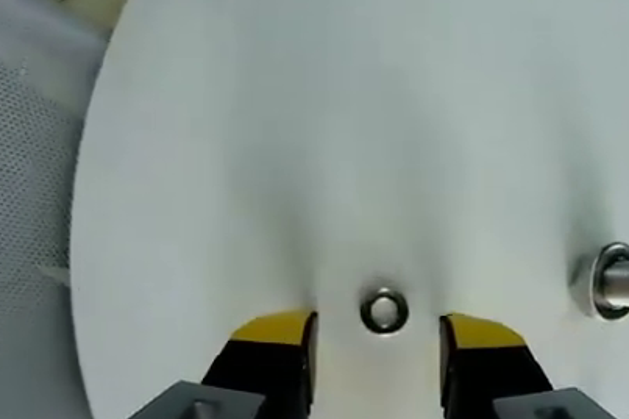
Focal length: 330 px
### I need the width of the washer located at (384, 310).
19 millimetres

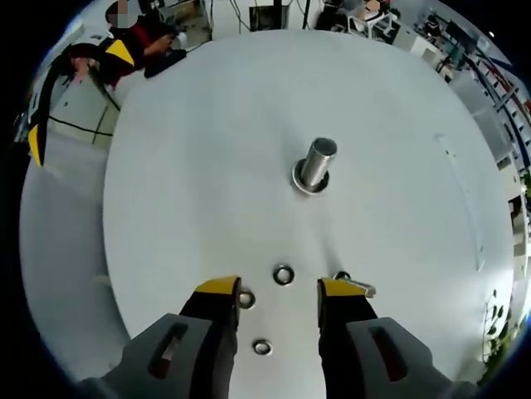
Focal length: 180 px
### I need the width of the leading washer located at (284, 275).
20 millimetres

